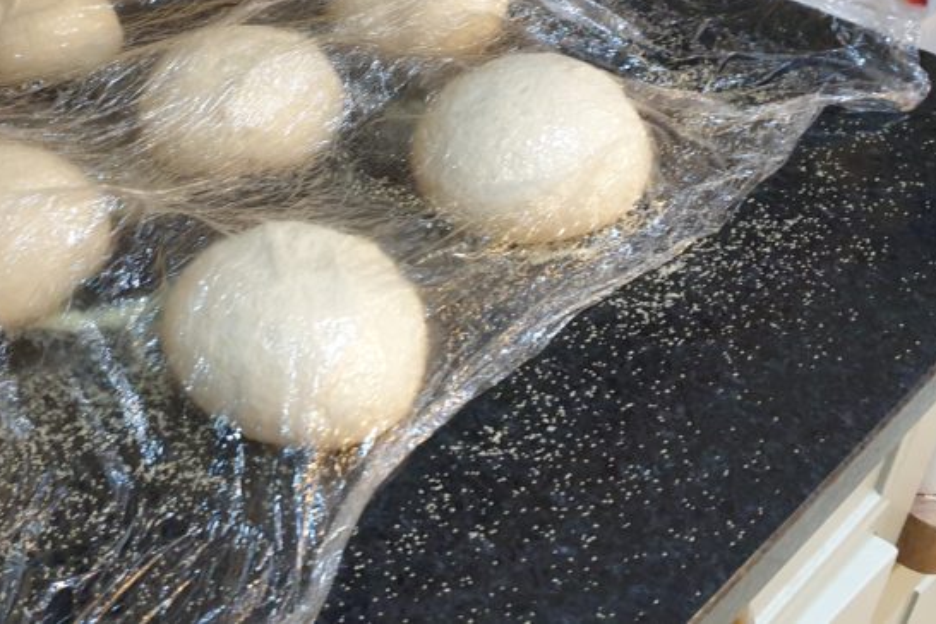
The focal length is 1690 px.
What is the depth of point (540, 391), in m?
0.707
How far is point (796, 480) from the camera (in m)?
0.667
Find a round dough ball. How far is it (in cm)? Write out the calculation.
Location: (295, 335)
Opposite edges: (167, 307), (426, 366)
Size in the image = sqrt((426 - 167)^2 + (366 - 307)^2) = 266 px
Actual size ≈ 10.8 cm
Depth = focal length * actual size / size in the image = 1690 * 10.8 / 266 = 68.6 cm
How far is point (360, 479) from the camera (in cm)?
65.9
